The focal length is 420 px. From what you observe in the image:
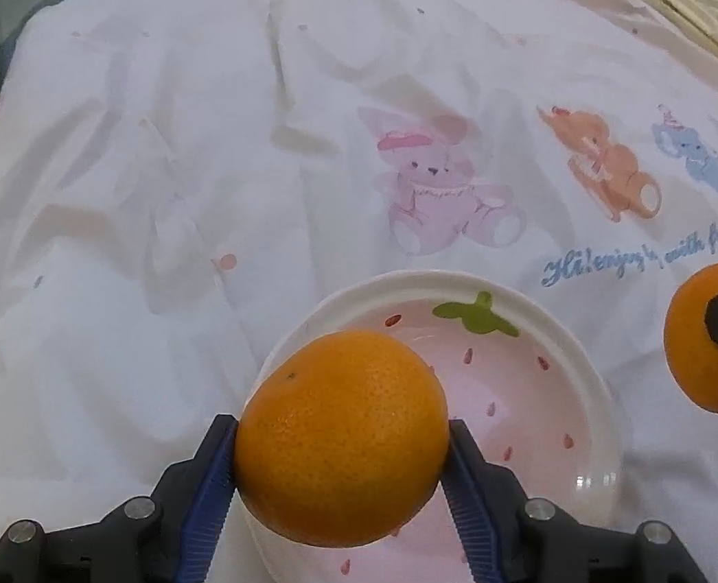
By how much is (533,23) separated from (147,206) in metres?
0.52

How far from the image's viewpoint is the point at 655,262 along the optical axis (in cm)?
26.8

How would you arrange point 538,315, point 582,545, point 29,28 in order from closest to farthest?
point 582,545
point 538,315
point 29,28

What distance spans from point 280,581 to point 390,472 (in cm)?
11.7

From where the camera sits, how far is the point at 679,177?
30.9 cm

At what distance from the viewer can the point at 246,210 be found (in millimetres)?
269

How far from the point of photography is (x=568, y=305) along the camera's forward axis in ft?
0.81

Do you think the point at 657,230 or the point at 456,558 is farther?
the point at 657,230

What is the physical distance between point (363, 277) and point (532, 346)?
0.11 meters

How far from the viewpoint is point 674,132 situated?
1.148 ft

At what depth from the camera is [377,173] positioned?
296mm

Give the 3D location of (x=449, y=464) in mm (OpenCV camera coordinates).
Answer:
(24, 45, 102)

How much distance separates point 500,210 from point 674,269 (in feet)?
0.51

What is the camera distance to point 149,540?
0.205ft

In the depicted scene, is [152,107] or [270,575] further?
[152,107]

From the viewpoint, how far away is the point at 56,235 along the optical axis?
236 millimetres

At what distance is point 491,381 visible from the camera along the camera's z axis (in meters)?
0.23

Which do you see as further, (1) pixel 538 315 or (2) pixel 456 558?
(1) pixel 538 315

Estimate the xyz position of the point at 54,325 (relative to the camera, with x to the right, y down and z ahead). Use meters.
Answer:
(-0.183, 0.018, 0.207)

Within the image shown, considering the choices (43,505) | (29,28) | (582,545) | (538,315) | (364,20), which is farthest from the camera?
(364,20)

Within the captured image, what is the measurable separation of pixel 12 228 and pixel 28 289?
5.9cm

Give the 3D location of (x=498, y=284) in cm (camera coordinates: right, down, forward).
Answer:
(8.1, -0.5, 23.7)

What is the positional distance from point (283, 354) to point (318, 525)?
0.13 m
